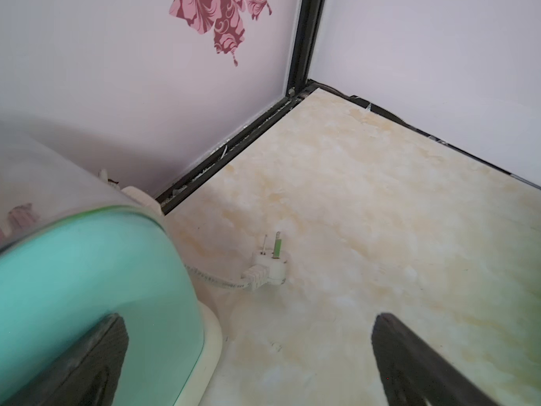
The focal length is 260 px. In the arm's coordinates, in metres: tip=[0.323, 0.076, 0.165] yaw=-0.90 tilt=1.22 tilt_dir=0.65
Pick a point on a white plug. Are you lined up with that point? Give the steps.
White plug: at (269, 263)
Where the gripper would land if lowered vertically: (233, 393)
Gap right in the image ≈ 0.031 m
Gap up in the image ≈ 0.090 m
Image right, in the arm's axes = (cos(yaw), sin(yaw)) = (cos(-0.90), sin(-0.90)) = (0.622, -0.783)
Image up, in the arm's axes = (-sin(yaw), cos(yaw)) = (0.783, 0.622)
Move = gap right × image right + gap up × image up = 0.031 × (0.622, -0.783) + 0.090 × (0.783, 0.622) = (0.090, 0.032) m
Goal = tip + move = (0.323, 0.076) + (0.090, 0.032) = (0.413, 0.108) m
Length of the move = √(0.090² + 0.032²) = 0.096 m
Lined up (within 0.02 m)? 0.096 ≥ 0.02, so no
